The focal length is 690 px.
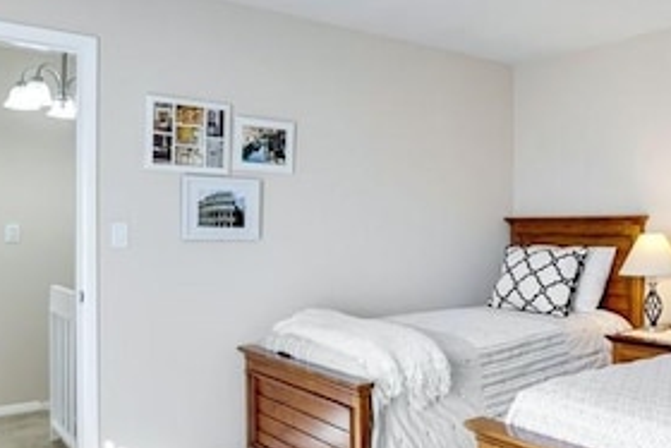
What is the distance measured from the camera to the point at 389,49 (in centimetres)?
419

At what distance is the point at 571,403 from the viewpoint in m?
1.88

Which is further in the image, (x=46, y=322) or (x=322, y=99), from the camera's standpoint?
(x=46, y=322)

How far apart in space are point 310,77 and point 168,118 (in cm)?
79

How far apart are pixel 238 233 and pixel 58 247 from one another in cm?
194

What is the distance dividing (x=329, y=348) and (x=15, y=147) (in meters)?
2.95

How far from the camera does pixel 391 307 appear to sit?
164 inches

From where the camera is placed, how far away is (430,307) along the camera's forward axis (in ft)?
14.2

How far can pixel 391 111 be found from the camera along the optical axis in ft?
13.7

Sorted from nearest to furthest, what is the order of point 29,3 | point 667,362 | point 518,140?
1. point 667,362
2. point 29,3
3. point 518,140

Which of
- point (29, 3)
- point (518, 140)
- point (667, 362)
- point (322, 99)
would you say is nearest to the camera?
point (667, 362)

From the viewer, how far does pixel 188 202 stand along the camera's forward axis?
11.8 feet

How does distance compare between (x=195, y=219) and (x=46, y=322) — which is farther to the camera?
(x=46, y=322)

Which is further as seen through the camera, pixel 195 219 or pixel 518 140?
pixel 518 140

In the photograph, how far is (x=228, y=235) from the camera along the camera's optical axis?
3693 millimetres

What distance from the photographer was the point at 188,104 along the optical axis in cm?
361

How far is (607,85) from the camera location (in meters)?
3.99

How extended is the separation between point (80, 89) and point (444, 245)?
215cm

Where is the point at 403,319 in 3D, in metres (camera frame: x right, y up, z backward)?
(0.39, -0.52, -3.76)

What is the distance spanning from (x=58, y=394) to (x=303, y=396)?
1.69 meters

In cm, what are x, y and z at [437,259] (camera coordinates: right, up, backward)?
(66, -23, -436)

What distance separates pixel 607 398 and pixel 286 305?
7.36 feet

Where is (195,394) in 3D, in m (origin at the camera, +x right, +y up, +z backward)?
(-0.64, -0.83, -3.62)
